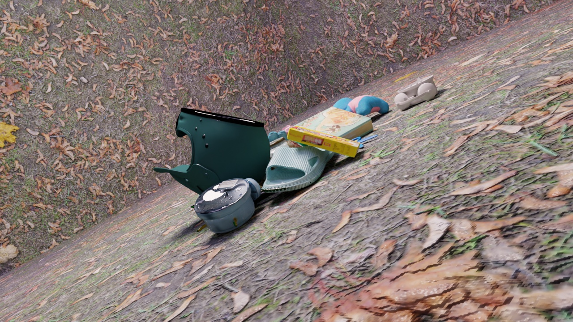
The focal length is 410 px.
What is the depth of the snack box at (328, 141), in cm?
89.9
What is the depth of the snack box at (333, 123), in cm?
114.8
